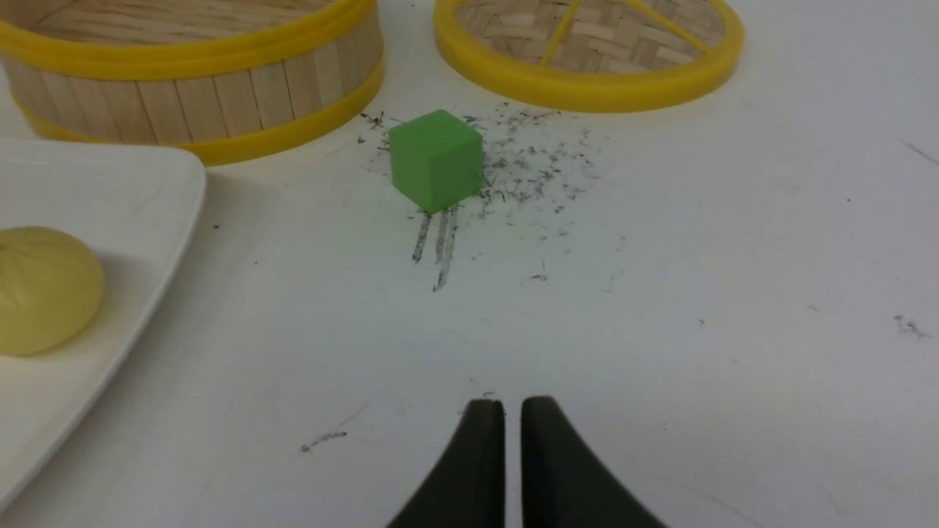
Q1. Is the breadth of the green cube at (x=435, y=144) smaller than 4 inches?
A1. Yes.

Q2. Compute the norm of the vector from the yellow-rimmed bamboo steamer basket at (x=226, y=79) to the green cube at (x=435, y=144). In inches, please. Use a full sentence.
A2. The yellow-rimmed bamboo steamer basket at (x=226, y=79) and the green cube at (x=435, y=144) are 4.4 inches apart.

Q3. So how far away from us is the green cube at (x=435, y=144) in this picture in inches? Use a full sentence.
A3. The scene depth at the green cube at (x=435, y=144) is 12.6 inches.

